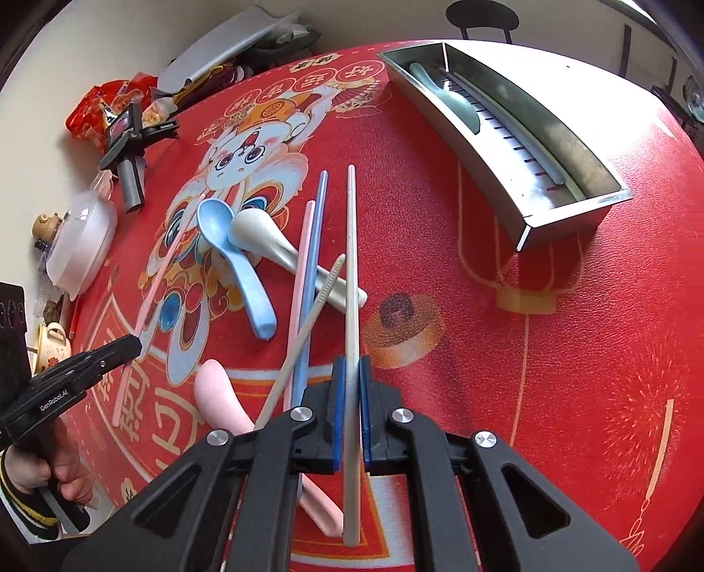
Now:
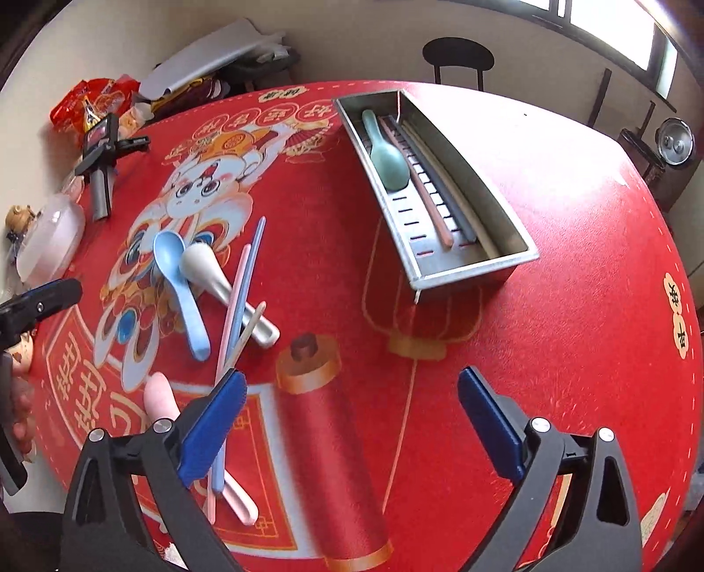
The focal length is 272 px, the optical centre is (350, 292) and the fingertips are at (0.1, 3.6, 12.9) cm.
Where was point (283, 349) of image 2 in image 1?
[370, 315]
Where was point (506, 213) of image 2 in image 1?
[591, 152]
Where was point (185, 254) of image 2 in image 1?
[235, 220]
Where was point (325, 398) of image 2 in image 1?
[429, 370]
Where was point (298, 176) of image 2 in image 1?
[354, 129]
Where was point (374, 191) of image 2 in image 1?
[451, 134]
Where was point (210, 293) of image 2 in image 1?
[270, 260]
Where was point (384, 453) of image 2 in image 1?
[502, 429]
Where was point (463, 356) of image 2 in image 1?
[572, 309]
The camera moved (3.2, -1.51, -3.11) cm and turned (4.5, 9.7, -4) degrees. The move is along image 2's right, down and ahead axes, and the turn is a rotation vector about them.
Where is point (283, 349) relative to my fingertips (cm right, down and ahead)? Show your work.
Same point in image 1: (370, 315)
Lens distortion: too large to triangulate
Depth by eye: about 18.9 cm
Right of the camera: about -4.8 cm
Down from the camera: about 4.1 cm
From the fingertips = (right, down, depth) - fingertips = (-4.8, 4.1, 18.9) - (0.1, 3.6, 12.9) = (-4.9, 0.5, 6.0) cm
Between the fingers? no
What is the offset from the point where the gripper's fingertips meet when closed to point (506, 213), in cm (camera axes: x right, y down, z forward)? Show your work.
Same point in image 1: (591, 152)
Lens distortion: too large to triangulate
Depth by eye: about 17.0 cm
Right of the camera: about 11.6 cm
Down from the camera: about -5.9 cm
From the fingertips = (right, down, depth) - fingertips = (11.6, -5.9, 17.0) - (0.1, 3.6, 12.9) = (11.5, -9.5, 4.1) cm
Between the fingers? no
